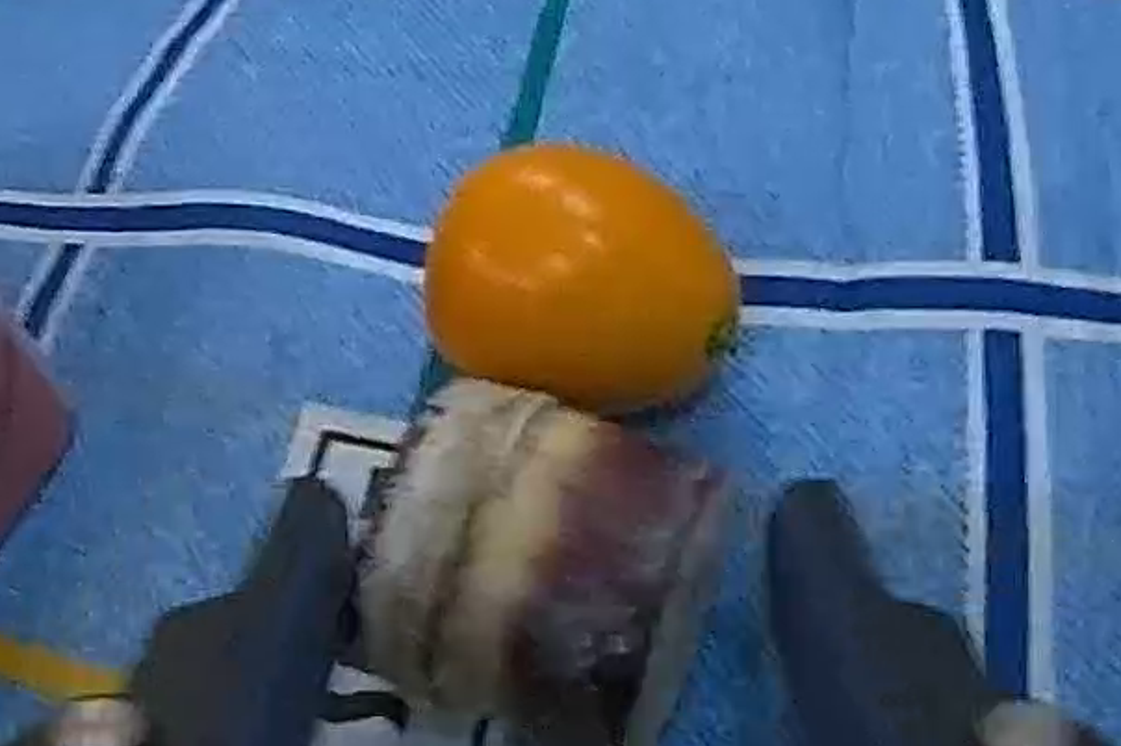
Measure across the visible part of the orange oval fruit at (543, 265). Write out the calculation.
True span ≈ 4.0 cm
Opposite edges: (432, 233), (735, 321)
Span in pixels = √((735 − 432)² + (321 − 233)²) = 316 px
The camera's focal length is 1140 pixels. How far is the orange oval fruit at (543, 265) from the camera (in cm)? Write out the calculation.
Distance from the camera = focal length × true span / span in pixels = 1140 × 4.0 / 316 = 14.4 cm
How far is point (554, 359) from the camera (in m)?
0.135
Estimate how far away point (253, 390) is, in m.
0.162
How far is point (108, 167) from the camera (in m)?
0.202
